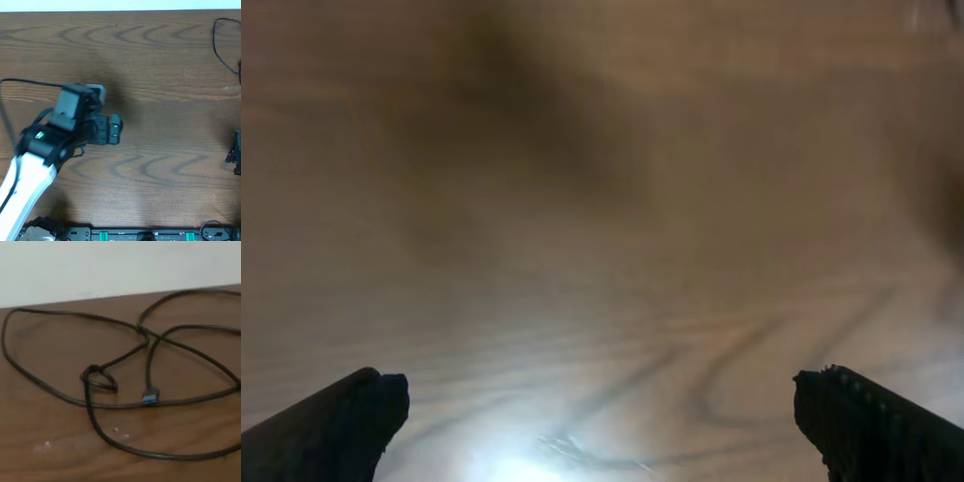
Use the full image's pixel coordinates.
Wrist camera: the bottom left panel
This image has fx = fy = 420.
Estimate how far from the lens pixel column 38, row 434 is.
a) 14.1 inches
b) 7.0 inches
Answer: a) 14.1 inches
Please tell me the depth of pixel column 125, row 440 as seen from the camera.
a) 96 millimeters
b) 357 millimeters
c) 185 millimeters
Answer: b) 357 millimeters
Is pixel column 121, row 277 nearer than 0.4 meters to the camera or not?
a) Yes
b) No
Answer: b) No
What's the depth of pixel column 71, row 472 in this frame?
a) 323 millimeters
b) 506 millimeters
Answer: a) 323 millimeters
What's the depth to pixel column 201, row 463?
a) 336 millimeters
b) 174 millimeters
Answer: a) 336 millimeters
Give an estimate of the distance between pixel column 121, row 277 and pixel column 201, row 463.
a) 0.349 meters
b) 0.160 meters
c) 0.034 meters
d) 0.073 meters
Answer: a) 0.349 meters
